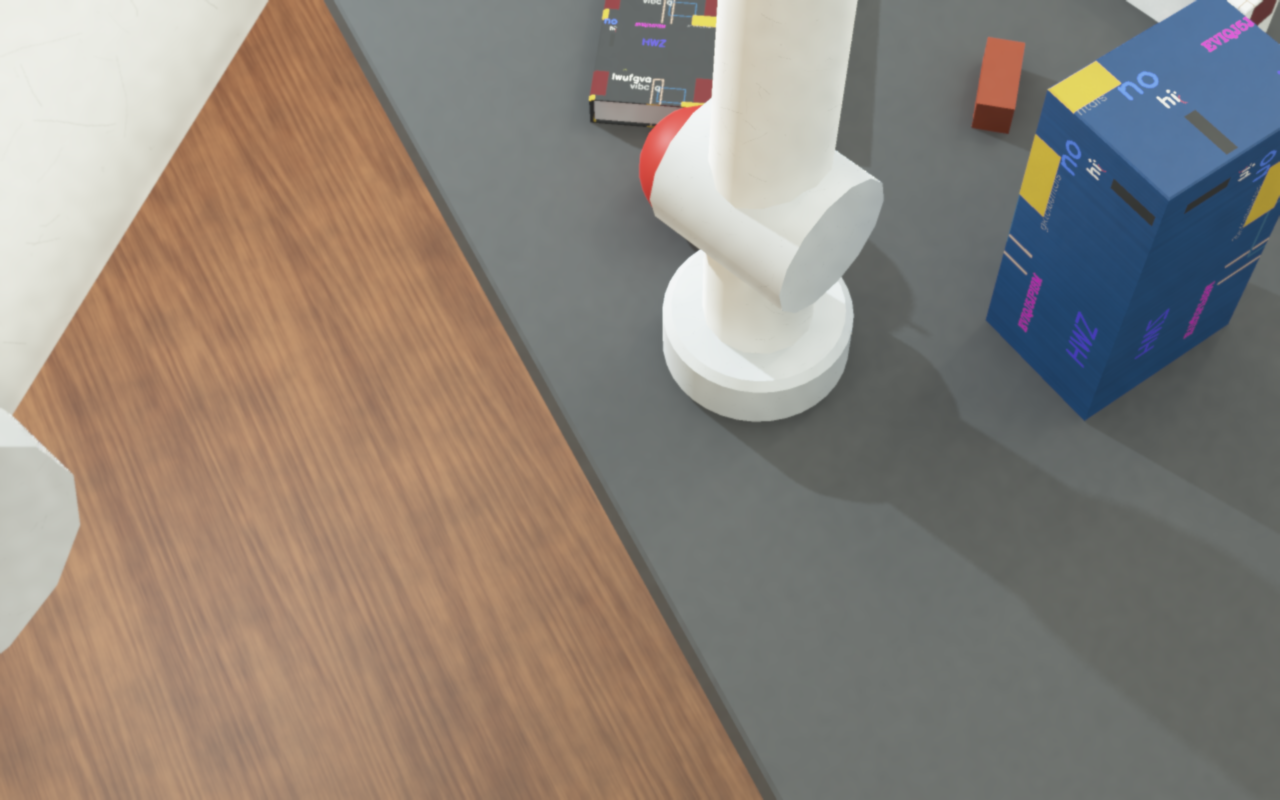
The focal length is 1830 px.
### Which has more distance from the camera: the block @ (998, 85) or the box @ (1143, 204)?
the block

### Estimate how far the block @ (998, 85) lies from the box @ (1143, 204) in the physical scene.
24 cm

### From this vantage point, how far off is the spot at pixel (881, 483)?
88 cm

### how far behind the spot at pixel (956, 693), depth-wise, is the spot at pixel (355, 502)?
94 cm

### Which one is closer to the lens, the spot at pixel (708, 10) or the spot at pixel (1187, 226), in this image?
the spot at pixel (1187, 226)

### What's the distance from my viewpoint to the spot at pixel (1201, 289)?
86 cm

